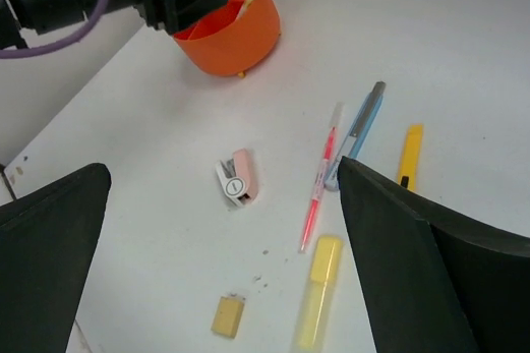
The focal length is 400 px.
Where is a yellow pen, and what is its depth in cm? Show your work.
Position in the image: (314, 308)
Opposite edges: (305, 295), (330, 301)
Size in the image = √((330 − 305)² + (301 − 295)²) = 26 px
Real size ≈ 2.4 cm
Depth = focal length × real size / size in the image = 400 × 2.4 / 26 = 36.9 cm
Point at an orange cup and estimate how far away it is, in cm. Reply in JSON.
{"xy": [231, 39], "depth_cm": 52.0}
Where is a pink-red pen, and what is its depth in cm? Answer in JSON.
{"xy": [317, 193], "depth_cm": 41.8}
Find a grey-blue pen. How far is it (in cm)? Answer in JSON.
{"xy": [353, 140], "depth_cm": 43.0}
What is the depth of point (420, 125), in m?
0.411
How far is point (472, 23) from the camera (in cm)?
45.6
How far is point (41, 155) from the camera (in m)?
0.708
